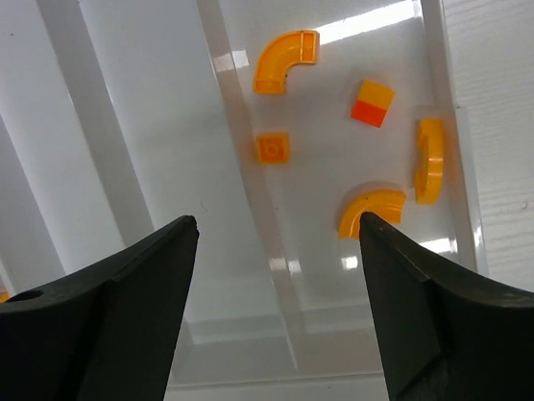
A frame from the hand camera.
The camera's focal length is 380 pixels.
the two-tone cube sideways correction (centimeters) ... right 4.5
fingertips to the small square brick (centimeters) ... 6.6
forward TCP travel left to the curved elbow (centimeters) ... 8.9
TCP approach offset of the two-tone cube (centimeters) ... 6.3
